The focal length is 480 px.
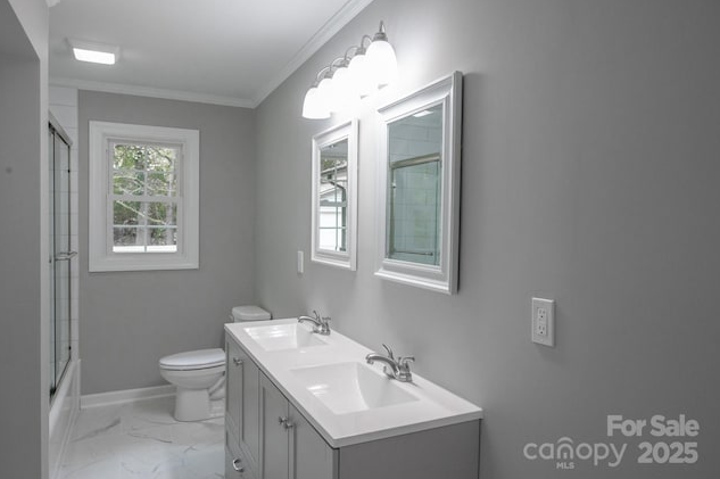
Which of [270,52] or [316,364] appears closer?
[316,364]

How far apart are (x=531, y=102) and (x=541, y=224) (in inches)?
13.0

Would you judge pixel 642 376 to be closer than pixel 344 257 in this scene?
Yes

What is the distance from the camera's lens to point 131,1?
2315 mm

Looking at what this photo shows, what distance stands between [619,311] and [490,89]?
0.74 meters

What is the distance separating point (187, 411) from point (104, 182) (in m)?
1.82

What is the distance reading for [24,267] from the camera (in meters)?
1.84

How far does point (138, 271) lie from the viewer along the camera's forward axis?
3.81 m

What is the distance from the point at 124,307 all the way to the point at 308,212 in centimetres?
192

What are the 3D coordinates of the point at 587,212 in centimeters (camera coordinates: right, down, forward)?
(53, -6, 113)

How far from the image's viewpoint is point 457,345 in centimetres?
159

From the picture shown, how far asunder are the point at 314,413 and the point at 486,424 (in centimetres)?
52

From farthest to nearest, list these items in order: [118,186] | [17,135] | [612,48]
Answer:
[118,186] → [17,135] → [612,48]

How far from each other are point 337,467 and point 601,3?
1.29m

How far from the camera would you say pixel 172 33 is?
2.69m

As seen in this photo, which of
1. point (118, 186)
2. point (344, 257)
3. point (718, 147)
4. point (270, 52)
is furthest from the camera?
point (118, 186)

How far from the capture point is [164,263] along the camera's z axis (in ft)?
12.8

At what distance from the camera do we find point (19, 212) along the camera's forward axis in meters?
1.84

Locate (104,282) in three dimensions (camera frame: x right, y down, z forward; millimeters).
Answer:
(-1962, 331, 3709)

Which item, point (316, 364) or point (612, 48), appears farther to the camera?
point (316, 364)

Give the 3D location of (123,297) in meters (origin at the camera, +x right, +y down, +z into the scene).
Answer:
(-1.84, 0.45, 3.77)

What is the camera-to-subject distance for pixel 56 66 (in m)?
3.24

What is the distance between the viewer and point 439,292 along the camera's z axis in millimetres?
1658
